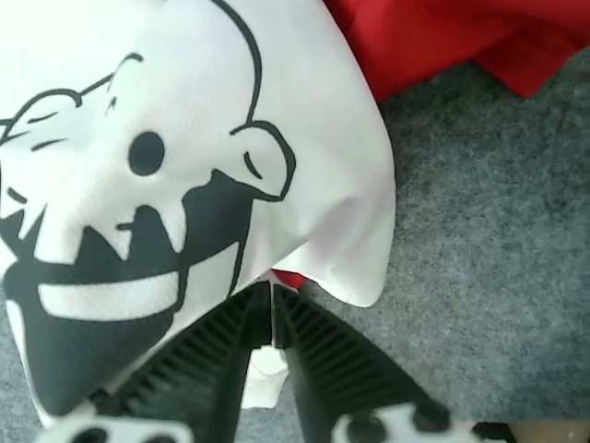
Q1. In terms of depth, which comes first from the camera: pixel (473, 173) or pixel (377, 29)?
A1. Pixel (377, 29)

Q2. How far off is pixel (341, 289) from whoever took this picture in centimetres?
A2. Roughly 15.2cm

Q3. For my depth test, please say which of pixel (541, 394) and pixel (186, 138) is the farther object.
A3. Pixel (541, 394)

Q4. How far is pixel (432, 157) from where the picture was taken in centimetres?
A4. Roughly 18.0cm

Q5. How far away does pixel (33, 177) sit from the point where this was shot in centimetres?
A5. Roughly 11.1cm

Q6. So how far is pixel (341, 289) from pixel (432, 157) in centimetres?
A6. Roughly 7.3cm

